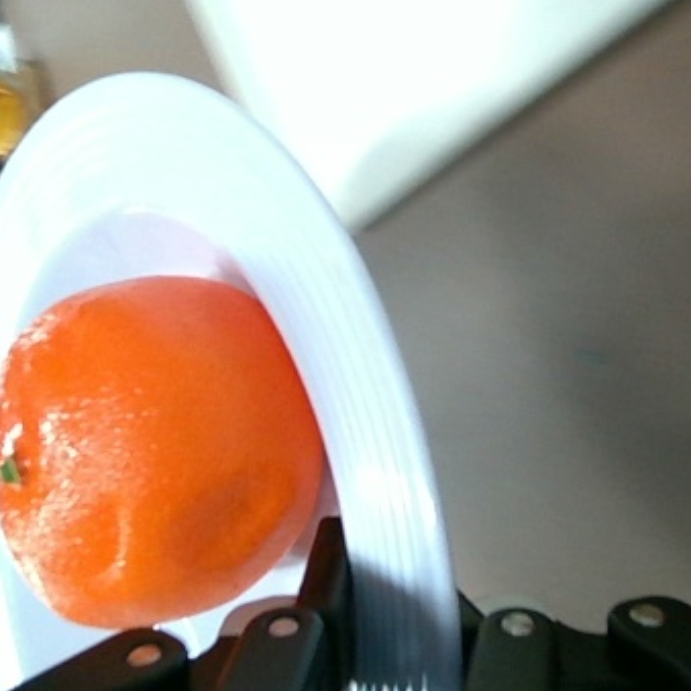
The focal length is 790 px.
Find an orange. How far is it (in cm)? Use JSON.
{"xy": [157, 443], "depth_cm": 15.0}
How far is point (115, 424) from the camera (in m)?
0.151
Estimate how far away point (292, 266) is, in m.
0.140
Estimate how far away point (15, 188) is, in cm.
21.5
